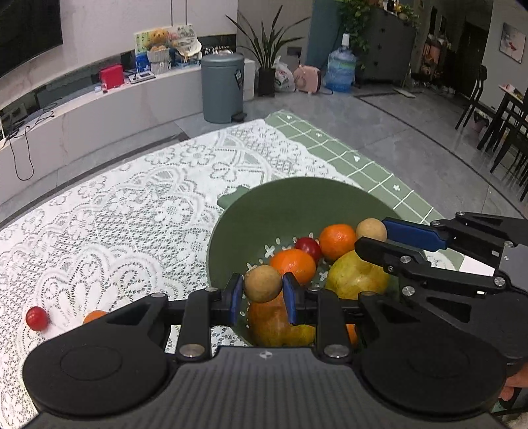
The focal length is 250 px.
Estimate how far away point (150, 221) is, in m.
0.308
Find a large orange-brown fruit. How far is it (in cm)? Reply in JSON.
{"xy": [270, 329], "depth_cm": 17.4}
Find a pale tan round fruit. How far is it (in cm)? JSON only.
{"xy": [263, 282], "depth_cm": 14.4}
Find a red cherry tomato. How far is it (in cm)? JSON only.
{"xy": [312, 246], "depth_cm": 26.5}
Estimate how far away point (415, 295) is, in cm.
10.5
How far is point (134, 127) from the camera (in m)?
1.241
